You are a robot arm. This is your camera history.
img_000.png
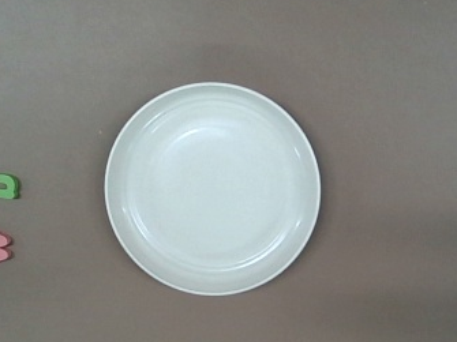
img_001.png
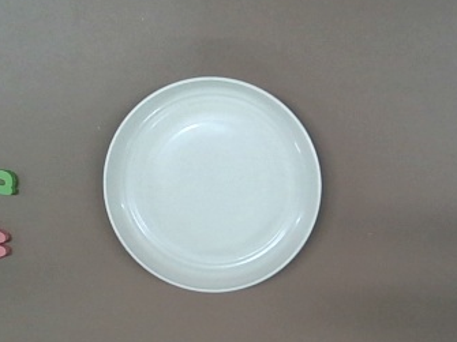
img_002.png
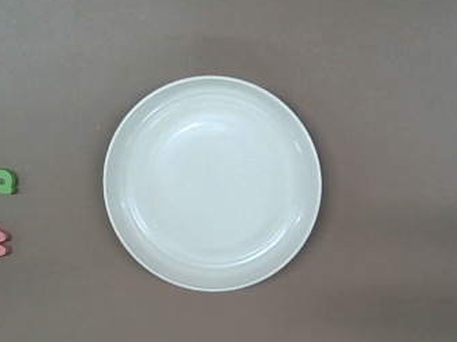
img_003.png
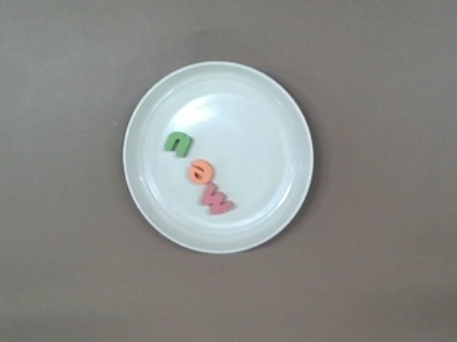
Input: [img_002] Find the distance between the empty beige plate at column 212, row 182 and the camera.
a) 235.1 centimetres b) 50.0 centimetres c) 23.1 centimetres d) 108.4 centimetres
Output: b)
